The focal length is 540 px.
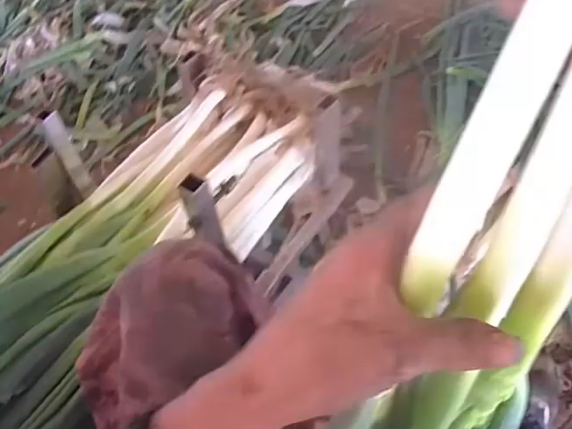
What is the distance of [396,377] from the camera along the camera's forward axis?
0.728ft

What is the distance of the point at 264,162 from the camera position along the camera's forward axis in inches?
31.36

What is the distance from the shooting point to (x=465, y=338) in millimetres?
228

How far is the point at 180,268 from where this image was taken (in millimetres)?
437

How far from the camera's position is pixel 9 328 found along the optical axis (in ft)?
1.74

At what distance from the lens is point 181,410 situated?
229 millimetres

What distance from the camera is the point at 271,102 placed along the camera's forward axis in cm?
85.5

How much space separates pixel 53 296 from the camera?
0.59 metres
